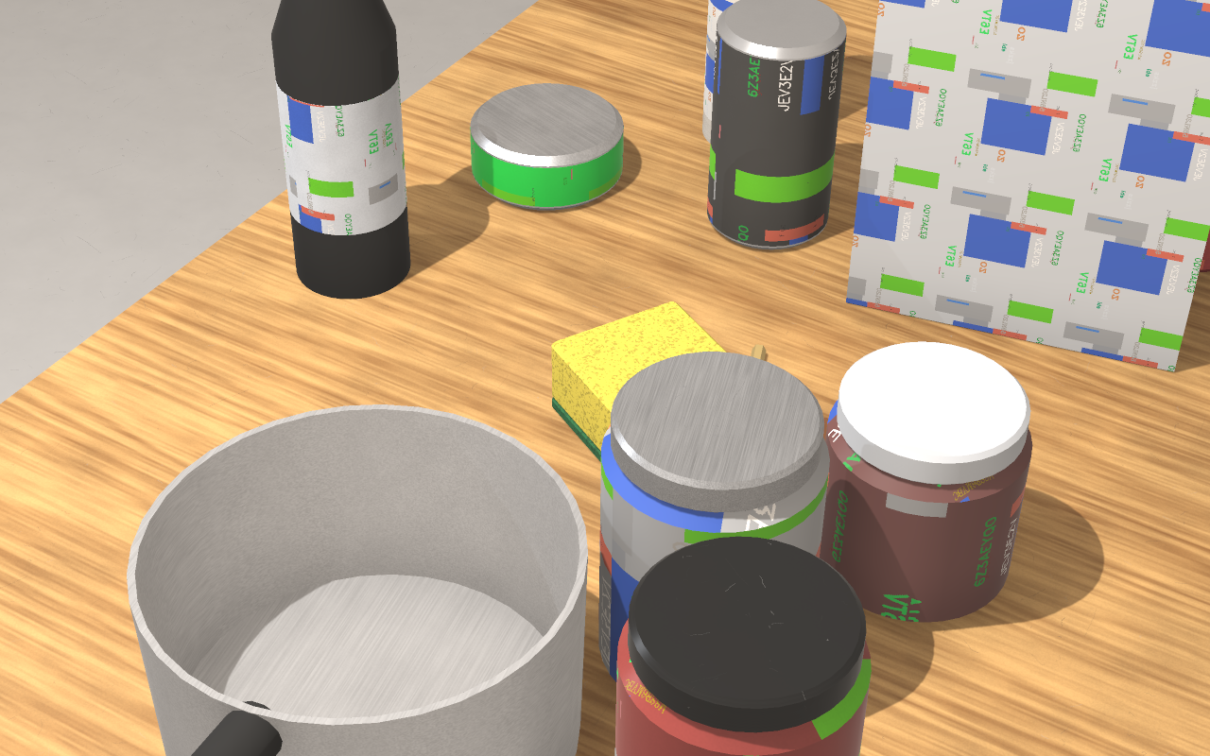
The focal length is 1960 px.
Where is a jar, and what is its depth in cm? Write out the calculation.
Position in the image: (742, 655)
Opposite edges: (618, 646), (867, 646)
Apparent size = 867 − 618 = 249 px
Actual size ≈ 8.1 cm
Depth = focal length × actual size / apparent size = 1960 × 8.1 / 249 = 63.8 cm
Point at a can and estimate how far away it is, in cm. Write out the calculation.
Position in the image: (546, 146)
Opposite edges: (471, 146), (622, 146)
Apparent size = 622 − 471 = 151 px
Actual size ≈ 8.3 cm
Depth = focal length × actual size / apparent size = 1960 × 8.3 / 151 = 107.7 cm
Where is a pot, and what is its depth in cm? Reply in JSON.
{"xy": [364, 592], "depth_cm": 83.7}
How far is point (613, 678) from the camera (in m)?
0.798
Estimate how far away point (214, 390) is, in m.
0.948
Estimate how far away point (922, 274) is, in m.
0.983
